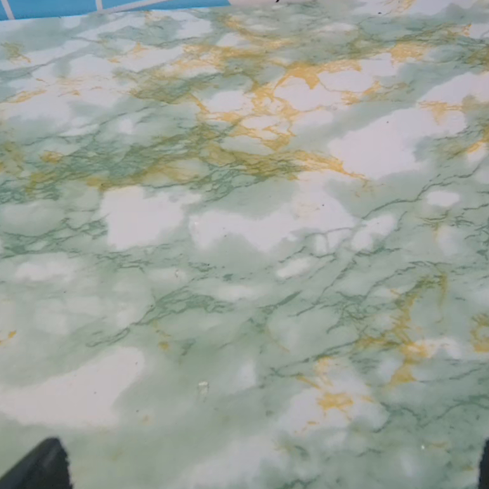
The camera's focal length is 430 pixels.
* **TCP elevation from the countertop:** 6.5 centimetres
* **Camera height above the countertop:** 17.0 centimetres
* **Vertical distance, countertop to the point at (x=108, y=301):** 0.0 centimetres
